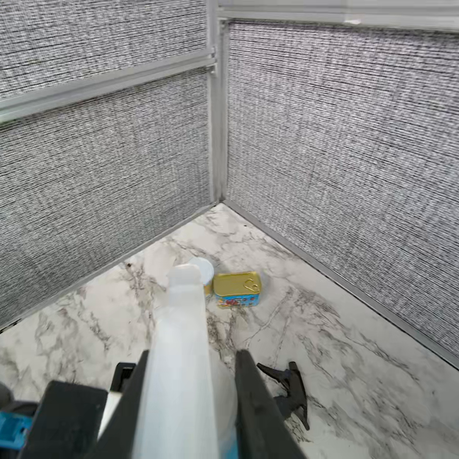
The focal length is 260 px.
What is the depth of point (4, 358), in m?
0.518
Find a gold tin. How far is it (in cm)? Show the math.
Position in the image: (237, 287)
Endpoints: (213, 291), (261, 287)
Size in the image = √((261 − 213)² + (291 − 287)²) = 48 px
Physical size ≈ 10.0 cm
Distance = focal length × physical size ÷ size in the image = 260 × 10.0 ÷ 48 = 54.2 cm
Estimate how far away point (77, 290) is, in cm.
62.6
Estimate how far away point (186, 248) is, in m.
0.698
